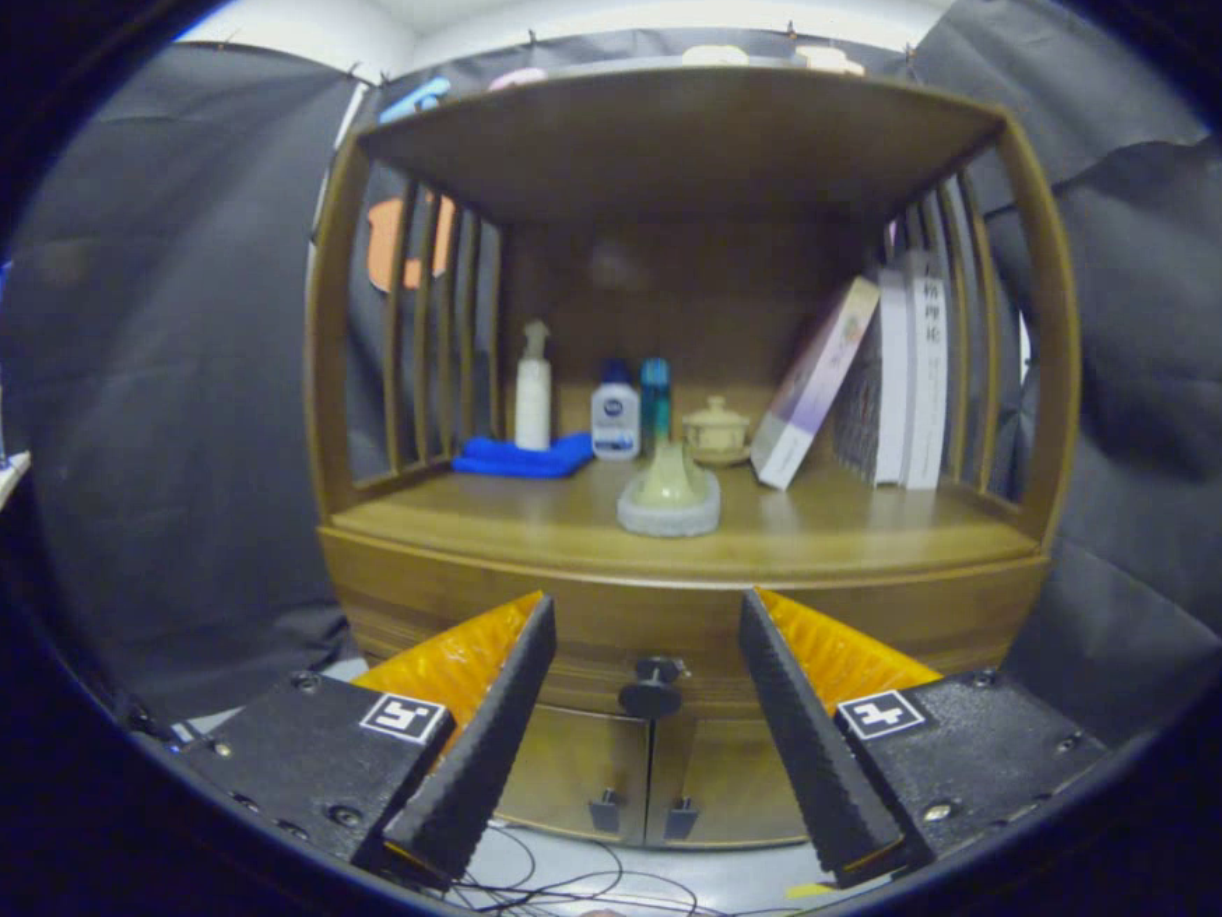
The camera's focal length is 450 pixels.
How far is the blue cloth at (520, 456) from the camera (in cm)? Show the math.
Physical span ≈ 15.5 cm
Edge pixels: (454, 459), (590, 454)
Apparent span = √((590 - 454)² + (459 - 454)²) = 136 px
Depth = focal length × physical span / apparent span = 450 × 15.5 / 136 = 51.3 cm
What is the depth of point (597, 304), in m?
0.578
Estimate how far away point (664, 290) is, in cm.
56.4
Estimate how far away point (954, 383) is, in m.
0.355
